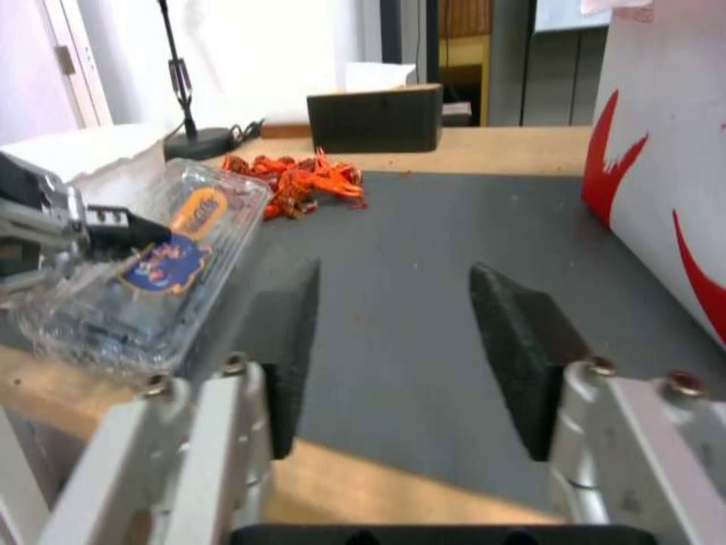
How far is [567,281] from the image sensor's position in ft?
0.987

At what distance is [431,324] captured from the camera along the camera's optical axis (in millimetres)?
279

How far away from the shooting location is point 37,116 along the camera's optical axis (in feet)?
2.666

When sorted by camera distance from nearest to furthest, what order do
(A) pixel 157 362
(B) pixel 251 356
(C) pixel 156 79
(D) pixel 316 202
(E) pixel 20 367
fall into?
(B) pixel 251 356
(A) pixel 157 362
(E) pixel 20 367
(D) pixel 316 202
(C) pixel 156 79

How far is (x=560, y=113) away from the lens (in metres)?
2.301

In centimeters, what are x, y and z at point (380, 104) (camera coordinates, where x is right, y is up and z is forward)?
(2.9, 21.8, 62.4)

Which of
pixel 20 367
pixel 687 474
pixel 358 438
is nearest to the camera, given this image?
pixel 687 474

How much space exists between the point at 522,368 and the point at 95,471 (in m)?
0.091

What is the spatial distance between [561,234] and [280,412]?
0.358m

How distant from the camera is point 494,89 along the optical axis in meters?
2.407

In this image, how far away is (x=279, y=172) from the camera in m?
0.532

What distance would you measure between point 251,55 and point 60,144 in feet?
1.559

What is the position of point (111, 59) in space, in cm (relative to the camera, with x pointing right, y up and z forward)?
(-68.7, 43.9, 98.8)

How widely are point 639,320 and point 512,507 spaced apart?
16.3cm

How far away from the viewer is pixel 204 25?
0.865 meters

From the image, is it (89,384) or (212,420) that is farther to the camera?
(89,384)

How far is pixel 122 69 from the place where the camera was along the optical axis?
3.273 feet

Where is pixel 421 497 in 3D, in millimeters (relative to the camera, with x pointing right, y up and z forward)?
(29, -83, 180)

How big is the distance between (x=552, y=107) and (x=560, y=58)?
21.7cm

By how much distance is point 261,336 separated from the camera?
90 millimetres

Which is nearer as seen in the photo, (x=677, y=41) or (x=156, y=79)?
(x=677, y=41)

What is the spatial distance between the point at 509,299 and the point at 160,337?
0.239 metres

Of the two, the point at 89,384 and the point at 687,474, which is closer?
the point at 687,474
